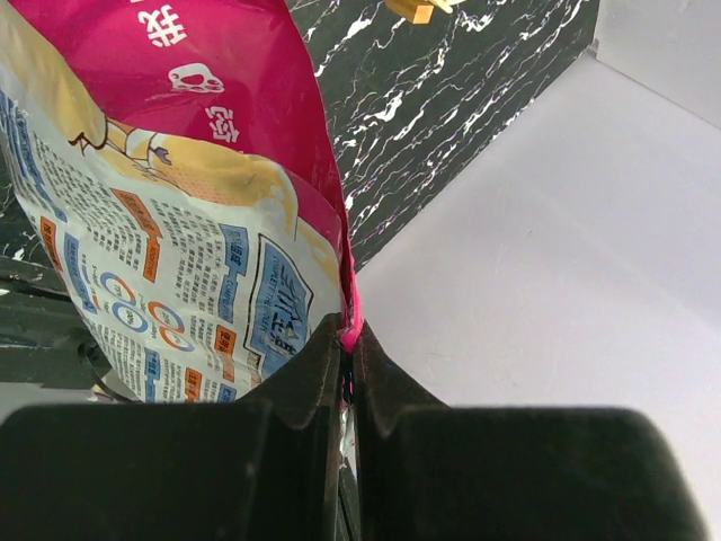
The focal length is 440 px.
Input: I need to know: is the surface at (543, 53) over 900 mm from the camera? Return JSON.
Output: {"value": false}
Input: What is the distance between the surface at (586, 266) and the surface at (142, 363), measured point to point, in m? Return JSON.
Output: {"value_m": 0.621}
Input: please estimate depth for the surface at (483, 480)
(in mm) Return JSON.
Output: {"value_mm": 31}
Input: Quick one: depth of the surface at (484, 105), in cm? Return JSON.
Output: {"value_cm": 65.5}
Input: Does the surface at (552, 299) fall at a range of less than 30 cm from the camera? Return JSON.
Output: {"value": false}
